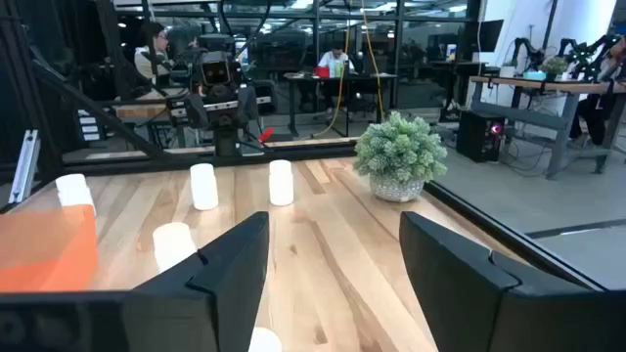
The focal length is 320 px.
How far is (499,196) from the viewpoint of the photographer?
103.41 inches

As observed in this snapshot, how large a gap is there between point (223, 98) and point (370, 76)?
3.945m

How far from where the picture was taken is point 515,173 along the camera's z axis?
3096 millimetres

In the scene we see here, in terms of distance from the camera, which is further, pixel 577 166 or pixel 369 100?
pixel 369 100

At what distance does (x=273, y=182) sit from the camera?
54.9 cm

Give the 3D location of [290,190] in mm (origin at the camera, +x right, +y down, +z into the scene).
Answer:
(-34, 26, 561)

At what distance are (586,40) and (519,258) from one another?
4.554 meters

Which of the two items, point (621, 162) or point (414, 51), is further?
point (414, 51)

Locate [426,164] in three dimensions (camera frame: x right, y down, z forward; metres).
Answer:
(0.184, -0.017, 0.503)

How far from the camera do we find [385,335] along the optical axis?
0.302 metres

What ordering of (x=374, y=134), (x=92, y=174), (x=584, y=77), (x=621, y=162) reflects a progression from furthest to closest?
(x=621, y=162) > (x=584, y=77) > (x=92, y=174) > (x=374, y=134)

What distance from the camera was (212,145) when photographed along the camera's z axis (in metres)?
0.801

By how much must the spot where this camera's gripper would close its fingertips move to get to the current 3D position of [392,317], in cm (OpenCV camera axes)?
(7.3, 12.6, 21.3)

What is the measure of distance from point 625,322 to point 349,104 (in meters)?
4.521

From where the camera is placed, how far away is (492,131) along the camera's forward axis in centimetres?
332.5

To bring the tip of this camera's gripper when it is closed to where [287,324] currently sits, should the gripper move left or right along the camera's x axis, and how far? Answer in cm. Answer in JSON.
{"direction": "left", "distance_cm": 3.3}

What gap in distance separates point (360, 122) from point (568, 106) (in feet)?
7.792

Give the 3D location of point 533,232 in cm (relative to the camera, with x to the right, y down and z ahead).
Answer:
(148.7, 37.9, 210.1)

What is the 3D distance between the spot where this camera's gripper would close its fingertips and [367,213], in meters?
0.431

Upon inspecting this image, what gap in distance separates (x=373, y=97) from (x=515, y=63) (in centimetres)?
169.4

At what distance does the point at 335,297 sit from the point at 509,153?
3.963 m

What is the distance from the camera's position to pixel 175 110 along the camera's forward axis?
0.556 meters

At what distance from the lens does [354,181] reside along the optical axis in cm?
66.3

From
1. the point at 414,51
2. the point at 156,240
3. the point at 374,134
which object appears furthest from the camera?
the point at 414,51

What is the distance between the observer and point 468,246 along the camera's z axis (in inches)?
3.00

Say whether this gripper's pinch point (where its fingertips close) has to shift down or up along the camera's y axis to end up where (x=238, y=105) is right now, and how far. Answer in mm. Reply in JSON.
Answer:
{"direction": "up", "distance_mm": 137}

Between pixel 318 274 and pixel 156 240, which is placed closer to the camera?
pixel 156 240
